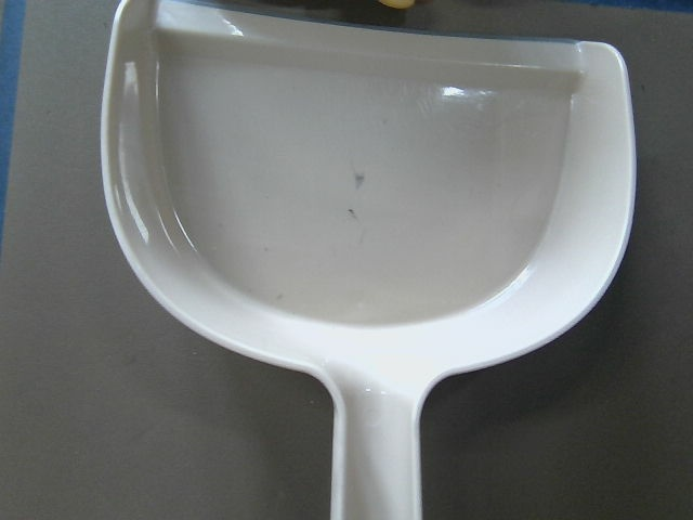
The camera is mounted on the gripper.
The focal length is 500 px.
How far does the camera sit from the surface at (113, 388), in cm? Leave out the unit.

22.2

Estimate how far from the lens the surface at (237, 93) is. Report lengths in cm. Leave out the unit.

24.0

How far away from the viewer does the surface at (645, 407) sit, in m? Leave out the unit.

0.248

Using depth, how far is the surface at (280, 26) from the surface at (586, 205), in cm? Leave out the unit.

17.2

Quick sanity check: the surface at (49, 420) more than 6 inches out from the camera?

yes

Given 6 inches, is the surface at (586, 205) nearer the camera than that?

no

